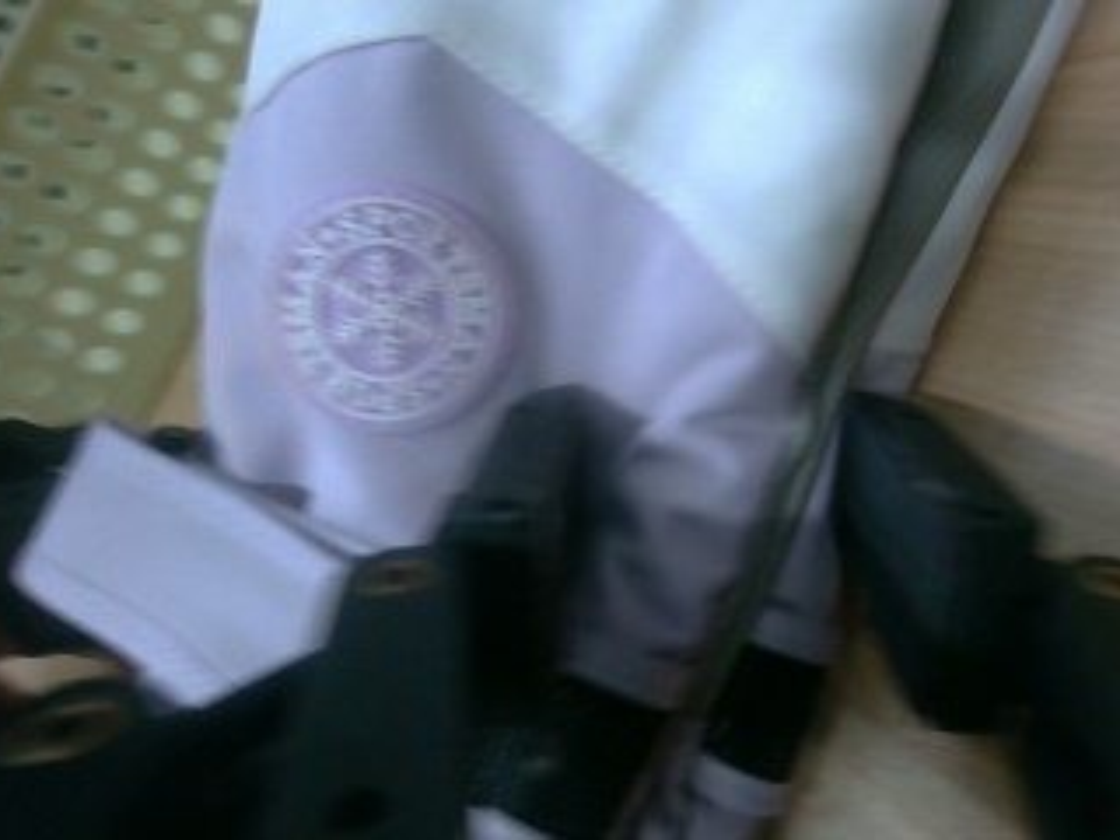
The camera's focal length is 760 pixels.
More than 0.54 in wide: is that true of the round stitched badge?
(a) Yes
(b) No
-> (a) Yes
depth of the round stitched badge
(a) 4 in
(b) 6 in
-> (a) 4 in
